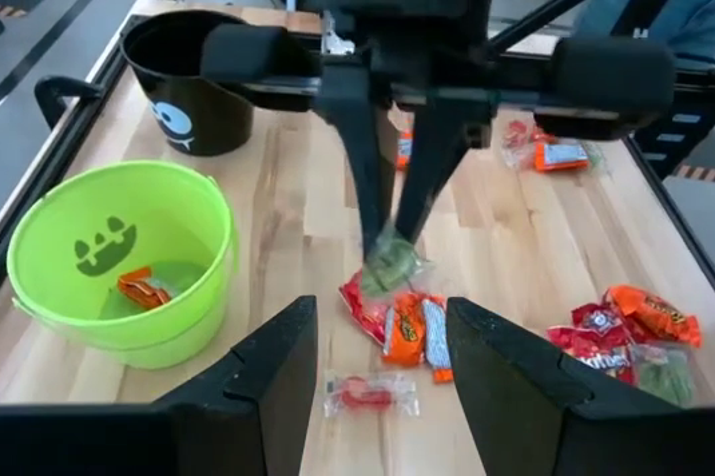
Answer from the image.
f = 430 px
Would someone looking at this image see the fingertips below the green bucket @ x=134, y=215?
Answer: yes
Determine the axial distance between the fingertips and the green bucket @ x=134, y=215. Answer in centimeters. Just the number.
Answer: 26.7
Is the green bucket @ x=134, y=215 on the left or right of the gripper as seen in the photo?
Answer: left
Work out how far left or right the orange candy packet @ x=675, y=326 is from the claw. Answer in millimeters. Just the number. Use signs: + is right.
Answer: 308
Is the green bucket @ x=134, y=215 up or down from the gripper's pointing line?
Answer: down
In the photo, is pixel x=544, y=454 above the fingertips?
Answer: no
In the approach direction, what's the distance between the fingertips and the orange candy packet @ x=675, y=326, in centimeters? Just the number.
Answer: 26.4
